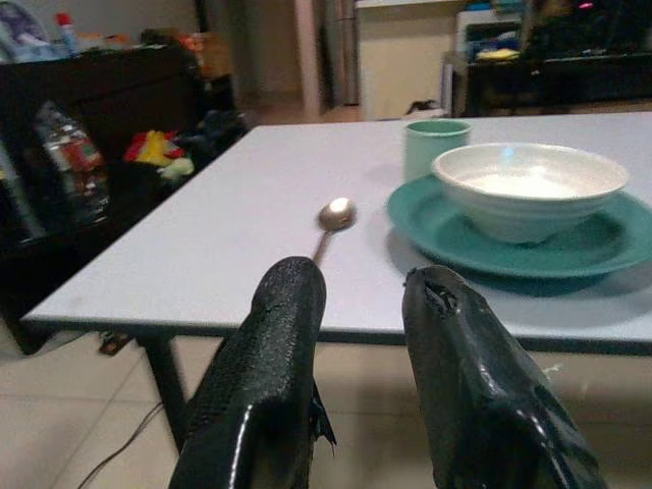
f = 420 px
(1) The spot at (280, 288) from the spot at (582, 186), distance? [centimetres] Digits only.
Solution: 37.4
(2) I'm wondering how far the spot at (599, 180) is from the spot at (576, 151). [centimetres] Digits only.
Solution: 4.1
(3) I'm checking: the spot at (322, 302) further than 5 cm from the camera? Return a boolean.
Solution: True
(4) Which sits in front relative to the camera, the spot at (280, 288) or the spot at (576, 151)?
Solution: spot at (280, 288)
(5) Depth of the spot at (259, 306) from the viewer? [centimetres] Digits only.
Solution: 7.6
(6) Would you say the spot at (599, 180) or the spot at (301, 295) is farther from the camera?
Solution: spot at (599, 180)
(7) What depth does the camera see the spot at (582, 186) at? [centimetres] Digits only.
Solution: 36.5
